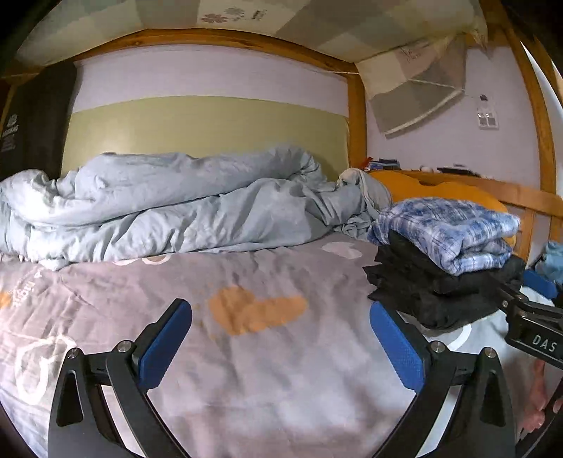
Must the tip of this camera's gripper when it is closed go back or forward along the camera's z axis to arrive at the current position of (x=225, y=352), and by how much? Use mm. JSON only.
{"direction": "forward", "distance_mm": 66}

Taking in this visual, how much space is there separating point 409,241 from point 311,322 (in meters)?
0.182

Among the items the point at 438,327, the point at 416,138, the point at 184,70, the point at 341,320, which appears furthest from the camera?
the point at 416,138

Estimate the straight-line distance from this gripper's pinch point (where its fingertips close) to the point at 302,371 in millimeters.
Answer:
100

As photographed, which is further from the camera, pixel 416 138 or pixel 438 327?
pixel 416 138

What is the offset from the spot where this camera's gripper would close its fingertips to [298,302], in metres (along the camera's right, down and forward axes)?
(0.025, 0.060, 0.173)

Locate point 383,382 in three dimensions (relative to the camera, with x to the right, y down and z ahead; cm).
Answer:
(9.0, 12.9, 14.5)

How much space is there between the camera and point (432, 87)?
0.566 meters

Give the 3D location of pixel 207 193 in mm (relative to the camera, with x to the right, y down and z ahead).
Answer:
(-192, -113, 534)

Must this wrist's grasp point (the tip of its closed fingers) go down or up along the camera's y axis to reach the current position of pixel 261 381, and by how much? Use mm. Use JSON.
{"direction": "down", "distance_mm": 92}

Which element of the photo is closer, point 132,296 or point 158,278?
point 132,296

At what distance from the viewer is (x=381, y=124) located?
882mm

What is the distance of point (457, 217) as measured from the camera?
0.833 ft

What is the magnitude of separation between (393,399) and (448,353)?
0.382 ft

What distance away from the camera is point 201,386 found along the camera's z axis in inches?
5.78

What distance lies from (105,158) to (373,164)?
114.1cm

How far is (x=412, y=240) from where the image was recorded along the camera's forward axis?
0.883 feet

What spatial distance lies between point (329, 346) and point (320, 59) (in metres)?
1.257

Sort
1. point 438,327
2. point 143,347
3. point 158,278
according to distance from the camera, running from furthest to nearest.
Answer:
point 158,278 > point 438,327 > point 143,347

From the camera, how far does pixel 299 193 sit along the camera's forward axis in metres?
0.632

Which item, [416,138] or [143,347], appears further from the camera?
[416,138]

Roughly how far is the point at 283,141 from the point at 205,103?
15.81 inches

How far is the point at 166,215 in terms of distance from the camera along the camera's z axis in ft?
1.484

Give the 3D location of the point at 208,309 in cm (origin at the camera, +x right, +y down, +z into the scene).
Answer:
(-10.2, 10.0, 27.6)

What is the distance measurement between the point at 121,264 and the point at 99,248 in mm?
82

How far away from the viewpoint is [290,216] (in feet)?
1.855

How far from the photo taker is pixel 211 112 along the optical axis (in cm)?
77.6
